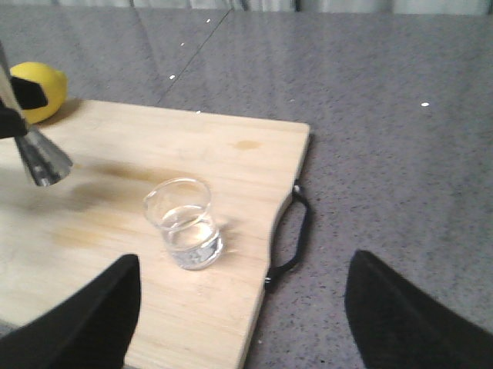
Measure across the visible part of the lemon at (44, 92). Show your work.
True span ~ 6.2 cm
Opposite edges: (34, 61), (51, 114)
Span in the image = sqrt((51 - 34)**2 + (114 - 61)**2) = 56 px
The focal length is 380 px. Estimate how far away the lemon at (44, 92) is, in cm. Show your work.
Distance = focal length * true span / span in the image = 380 * 6.2 / 56 = 42.1 cm
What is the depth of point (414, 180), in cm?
36.0
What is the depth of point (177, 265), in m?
0.304
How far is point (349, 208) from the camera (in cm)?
34.5
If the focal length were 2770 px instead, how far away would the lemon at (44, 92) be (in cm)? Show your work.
Distance = focal length * true span / span in the image = 2770 * 6.2 / 56 = 306.7 cm
